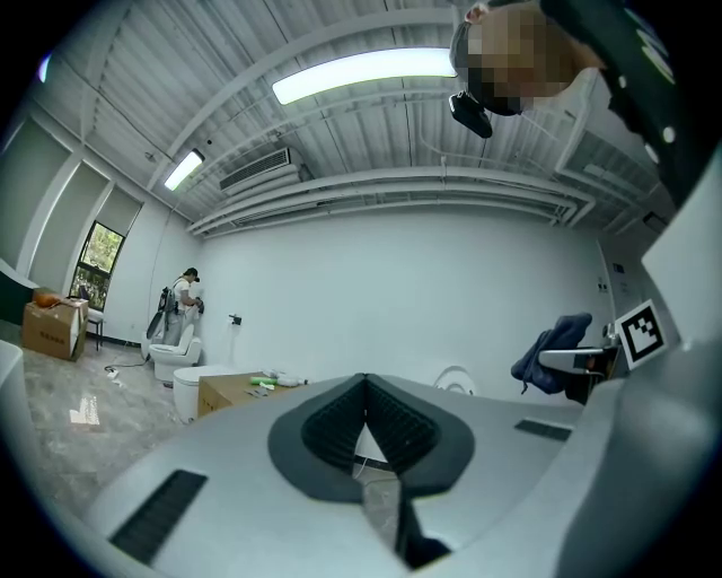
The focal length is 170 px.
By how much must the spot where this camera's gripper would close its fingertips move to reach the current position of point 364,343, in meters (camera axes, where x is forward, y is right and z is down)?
(1.301, 0.028, 0.413)

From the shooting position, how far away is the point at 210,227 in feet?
7.828

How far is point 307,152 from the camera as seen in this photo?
1501mm

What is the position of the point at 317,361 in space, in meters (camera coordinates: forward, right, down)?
(1.471, -0.396, 0.669)

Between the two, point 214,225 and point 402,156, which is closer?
point 402,156

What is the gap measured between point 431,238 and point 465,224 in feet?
1.311

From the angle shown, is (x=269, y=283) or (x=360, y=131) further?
(x=269, y=283)

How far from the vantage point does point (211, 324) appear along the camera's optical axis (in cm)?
205.0

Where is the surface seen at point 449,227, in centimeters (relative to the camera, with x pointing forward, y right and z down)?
(152.3, 87.9, -61.2)

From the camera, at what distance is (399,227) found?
5.476 ft

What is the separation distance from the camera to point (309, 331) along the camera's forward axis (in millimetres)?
1583

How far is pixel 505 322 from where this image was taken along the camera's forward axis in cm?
113.8

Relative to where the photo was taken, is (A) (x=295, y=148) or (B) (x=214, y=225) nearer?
(A) (x=295, y=148)

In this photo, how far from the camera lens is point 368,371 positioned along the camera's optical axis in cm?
132.9

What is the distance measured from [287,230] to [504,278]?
2.513 meters

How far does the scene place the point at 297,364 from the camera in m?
1.517

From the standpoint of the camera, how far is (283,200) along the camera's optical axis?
1.805 metres

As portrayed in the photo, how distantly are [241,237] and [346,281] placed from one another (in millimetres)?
2122

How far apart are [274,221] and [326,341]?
5.862 ft

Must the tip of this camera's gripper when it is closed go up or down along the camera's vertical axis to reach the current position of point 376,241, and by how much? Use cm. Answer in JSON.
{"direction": "up", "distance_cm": 54.5}

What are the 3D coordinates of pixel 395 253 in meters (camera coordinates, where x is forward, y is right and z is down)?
(1.594, 0.332, -0.343)

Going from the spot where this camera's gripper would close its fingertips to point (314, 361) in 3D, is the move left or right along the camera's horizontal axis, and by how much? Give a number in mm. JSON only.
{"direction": "left", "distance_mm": 438}

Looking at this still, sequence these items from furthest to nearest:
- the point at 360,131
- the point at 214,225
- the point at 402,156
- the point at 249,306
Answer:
the point at 214,225 → the point at 249,306 → the point at 402,156 → the point at 360,131

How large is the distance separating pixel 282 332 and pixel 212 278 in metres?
1.949

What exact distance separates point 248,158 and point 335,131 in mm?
1146

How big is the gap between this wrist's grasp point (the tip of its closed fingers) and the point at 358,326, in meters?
1.390

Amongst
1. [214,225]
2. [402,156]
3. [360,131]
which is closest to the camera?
[360,131]
